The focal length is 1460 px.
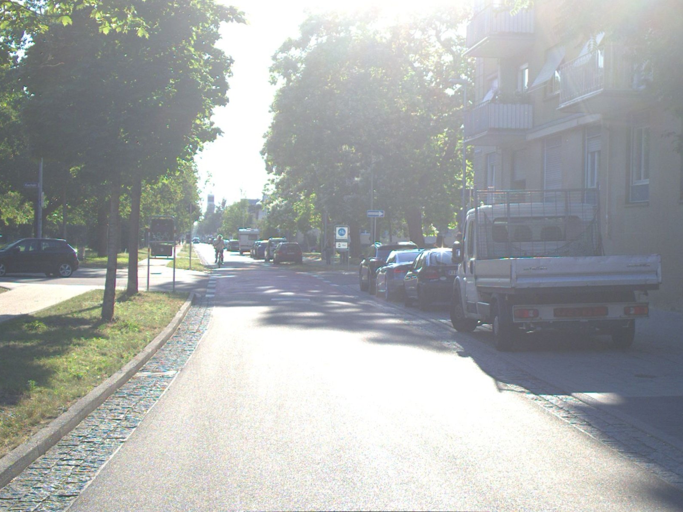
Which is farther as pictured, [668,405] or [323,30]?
[323,30]

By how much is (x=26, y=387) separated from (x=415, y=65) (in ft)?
197

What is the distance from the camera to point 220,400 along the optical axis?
13844 millimetres

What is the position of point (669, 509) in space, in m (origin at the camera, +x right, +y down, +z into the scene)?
(1.91, 1.46, 8.49)

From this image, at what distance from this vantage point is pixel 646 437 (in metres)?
12.0

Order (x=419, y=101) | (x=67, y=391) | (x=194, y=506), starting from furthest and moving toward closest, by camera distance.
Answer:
(x=419, y=101), (x=67, y=391), (x=194, y=506)

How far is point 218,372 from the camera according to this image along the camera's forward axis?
665 inches

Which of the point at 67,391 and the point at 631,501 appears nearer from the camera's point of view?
the point at 631,501

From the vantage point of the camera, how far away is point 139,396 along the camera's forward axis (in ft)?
47.0

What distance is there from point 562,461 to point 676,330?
15231 millimetres

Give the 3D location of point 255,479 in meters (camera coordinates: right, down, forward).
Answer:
(-0.54, 1.39, 9.15)

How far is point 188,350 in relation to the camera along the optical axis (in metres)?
20.2

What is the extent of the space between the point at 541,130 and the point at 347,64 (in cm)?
3055

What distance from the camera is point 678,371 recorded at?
17961 mm

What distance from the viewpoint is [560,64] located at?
42.3 metres

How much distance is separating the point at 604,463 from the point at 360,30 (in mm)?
67825

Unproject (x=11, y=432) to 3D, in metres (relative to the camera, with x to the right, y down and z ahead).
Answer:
(-2.43, 1.29, 10.83)

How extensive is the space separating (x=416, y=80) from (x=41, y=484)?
211ft

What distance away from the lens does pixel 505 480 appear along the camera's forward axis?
929cm

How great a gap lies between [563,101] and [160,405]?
29883 millimetres

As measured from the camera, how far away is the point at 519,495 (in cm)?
865

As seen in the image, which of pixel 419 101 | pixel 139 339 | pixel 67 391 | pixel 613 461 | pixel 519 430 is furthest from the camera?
pixel 419 101

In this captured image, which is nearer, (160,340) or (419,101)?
(160,340)
